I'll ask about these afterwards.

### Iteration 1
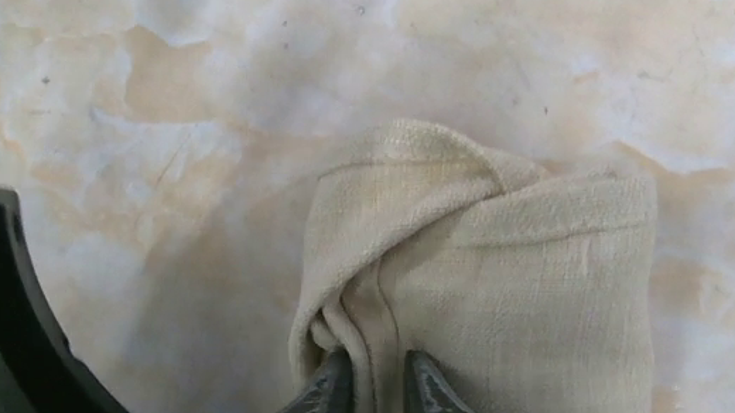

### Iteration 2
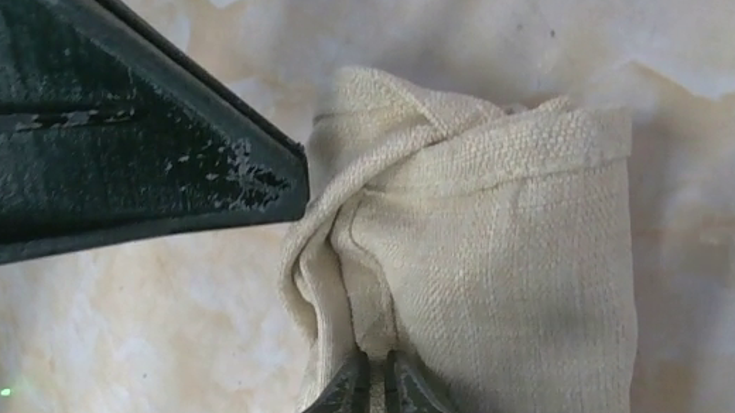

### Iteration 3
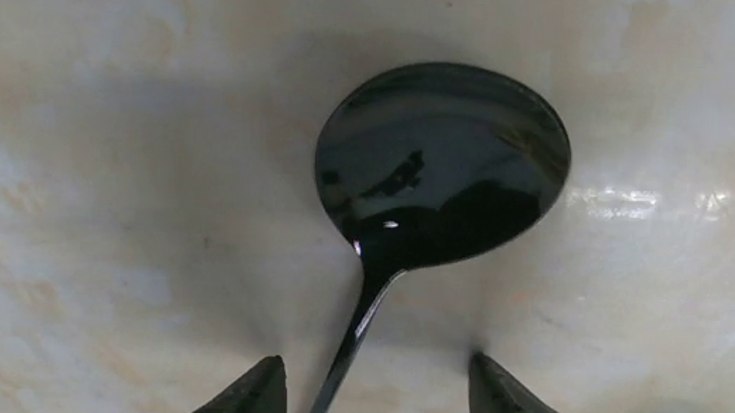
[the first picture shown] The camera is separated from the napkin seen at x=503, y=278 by 14.8 centimetres.
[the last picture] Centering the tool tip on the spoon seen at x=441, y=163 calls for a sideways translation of 1.2 centimetres right.
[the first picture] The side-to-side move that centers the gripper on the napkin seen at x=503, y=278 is 3.0 centimetres right.
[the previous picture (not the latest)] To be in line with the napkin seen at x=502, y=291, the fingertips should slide 2.5 centimetres right.
